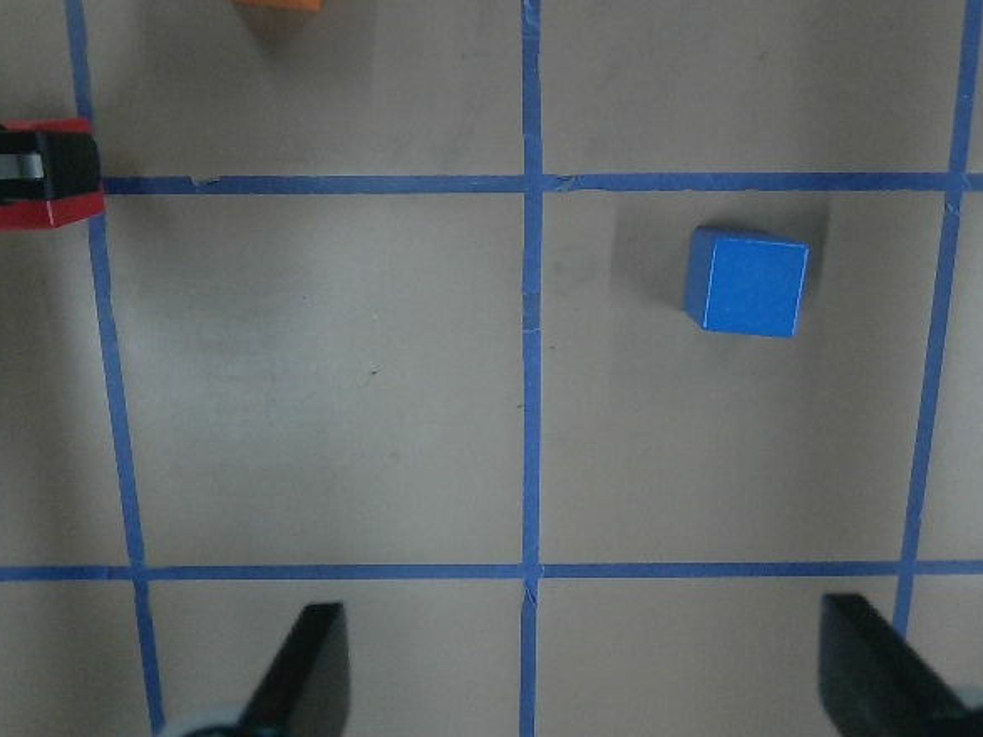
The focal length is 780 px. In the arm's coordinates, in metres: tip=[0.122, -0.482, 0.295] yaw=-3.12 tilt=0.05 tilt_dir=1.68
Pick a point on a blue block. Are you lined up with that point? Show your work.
Blue block: at (746, 275)
Spot straight below the gripper: (539, 350)
Offset right in the picture ~ 0.105 m
Offset up in the picture ~ 0.047 m
Picture right, in the arm's axes = (cos(yaw), sin(yaw)) = (cos(-3.12), sin(-3.12)) = (-1.000, -0.022)
Picture up, in the arm's axes = (-sin(yaw), cos(yaw)) = (0.022, -1.000)
Move = offset right * picture right + offset up * picture up = 0.105 * (-1.000, -0.022) + 0.047 * (0.022, -1.000) = (-0.104, -0.049) m
New position = tip + move = (0.122, -0.482) + (-0.104, -0.049) = (0.018, -0.531) m
Length of the move = sqrt((-0.104)**2 + (-0.049)**2) = 0.115 m
Lined up (within 0.02 m)? 0.115 >= 0.02, so no
